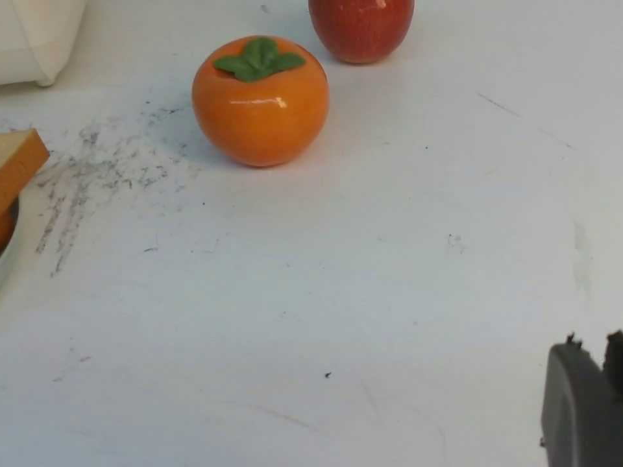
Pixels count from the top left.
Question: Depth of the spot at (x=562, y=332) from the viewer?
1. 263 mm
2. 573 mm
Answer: 1

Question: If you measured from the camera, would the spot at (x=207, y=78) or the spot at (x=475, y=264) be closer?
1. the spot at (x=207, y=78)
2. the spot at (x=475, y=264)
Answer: 2

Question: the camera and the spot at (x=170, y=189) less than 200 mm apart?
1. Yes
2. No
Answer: 2

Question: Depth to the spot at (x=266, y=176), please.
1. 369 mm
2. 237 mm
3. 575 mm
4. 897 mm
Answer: 1

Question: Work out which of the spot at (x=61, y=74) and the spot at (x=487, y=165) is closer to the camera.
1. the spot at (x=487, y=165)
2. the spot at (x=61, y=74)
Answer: 1

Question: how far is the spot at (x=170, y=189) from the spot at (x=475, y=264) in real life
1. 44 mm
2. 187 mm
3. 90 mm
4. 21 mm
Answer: 2

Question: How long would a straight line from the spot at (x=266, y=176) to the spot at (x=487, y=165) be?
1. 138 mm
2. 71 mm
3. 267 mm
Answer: 1

